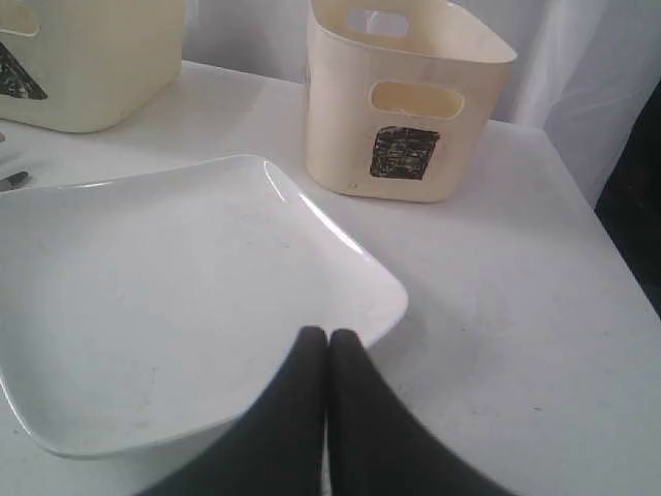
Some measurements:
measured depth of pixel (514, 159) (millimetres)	629
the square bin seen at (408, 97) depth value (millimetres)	457
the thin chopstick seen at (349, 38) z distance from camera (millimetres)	Can't see any thin chopstick
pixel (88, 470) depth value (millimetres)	256
